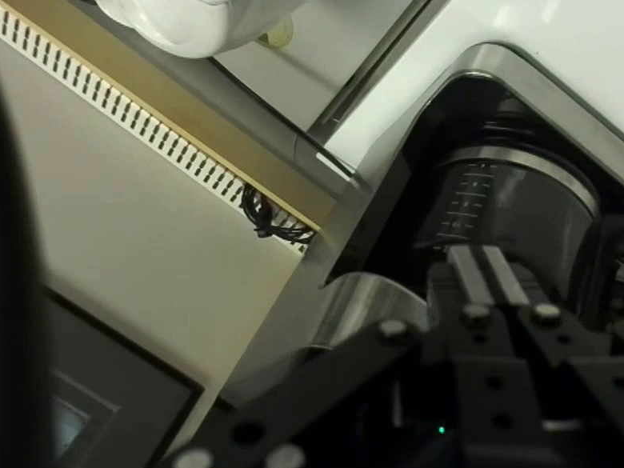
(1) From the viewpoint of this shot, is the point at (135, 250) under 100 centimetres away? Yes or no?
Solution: yes
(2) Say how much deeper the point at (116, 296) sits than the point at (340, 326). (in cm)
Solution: roughly 35.1 centimetres
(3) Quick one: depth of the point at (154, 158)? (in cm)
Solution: roughly 70.4 centimetres
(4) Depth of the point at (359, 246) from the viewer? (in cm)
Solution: roughly 36.2 centimetres
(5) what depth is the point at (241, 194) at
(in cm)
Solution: roughly 71.4 centimetres
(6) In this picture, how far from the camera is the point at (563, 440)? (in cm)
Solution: roughly 9.1 centimetres
